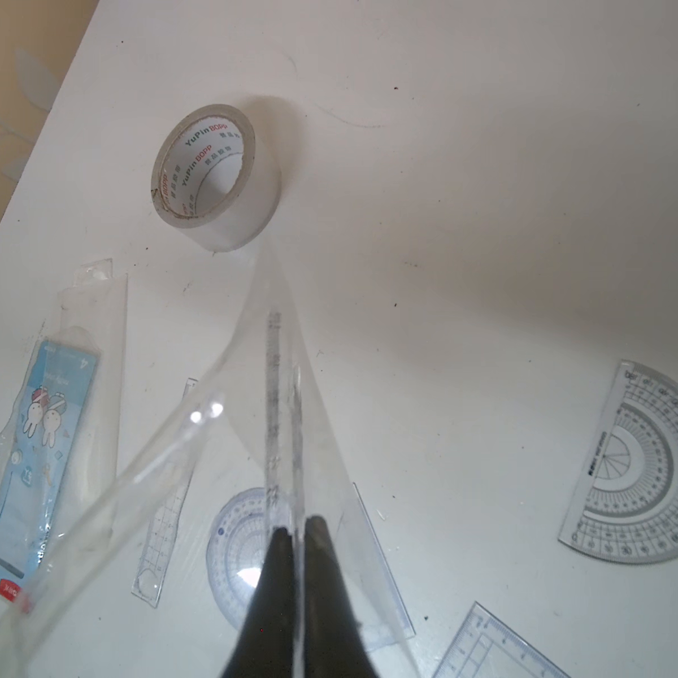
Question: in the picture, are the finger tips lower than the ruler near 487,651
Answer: no

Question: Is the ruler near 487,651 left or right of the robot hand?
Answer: right

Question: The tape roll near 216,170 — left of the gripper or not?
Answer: yes

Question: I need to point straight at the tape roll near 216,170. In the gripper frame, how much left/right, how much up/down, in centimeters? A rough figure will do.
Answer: 7cm left; 6cm up

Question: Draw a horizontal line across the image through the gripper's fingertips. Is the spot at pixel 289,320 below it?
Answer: no

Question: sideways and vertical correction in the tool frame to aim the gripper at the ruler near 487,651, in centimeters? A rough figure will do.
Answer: 11cm right; 15cm down

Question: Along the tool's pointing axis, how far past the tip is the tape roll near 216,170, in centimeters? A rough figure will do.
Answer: around 31cm

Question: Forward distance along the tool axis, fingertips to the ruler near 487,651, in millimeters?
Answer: around 51mm

